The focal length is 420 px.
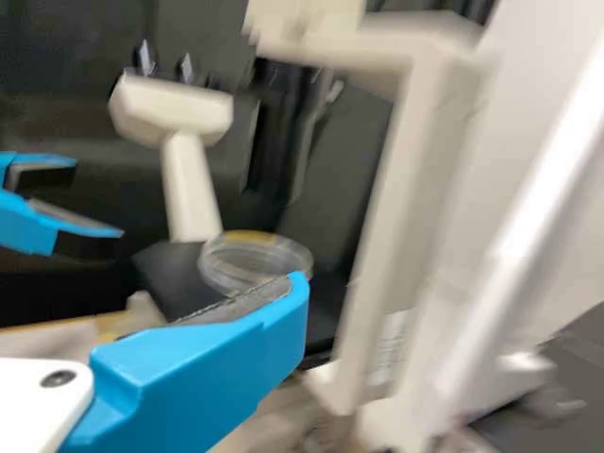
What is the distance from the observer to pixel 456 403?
10.29 inches

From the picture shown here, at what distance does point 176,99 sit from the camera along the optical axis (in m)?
0.463

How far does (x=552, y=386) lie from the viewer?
1.173 feet

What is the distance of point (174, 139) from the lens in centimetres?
45.6

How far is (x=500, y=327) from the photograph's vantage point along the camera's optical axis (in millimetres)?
252

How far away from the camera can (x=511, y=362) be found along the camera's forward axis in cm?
29.2

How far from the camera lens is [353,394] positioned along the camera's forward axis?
237 mm

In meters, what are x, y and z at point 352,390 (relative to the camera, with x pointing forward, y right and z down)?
(0.237, 0.028, 0.091)

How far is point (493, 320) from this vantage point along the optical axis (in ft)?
0.817

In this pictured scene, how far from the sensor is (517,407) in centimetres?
31.8
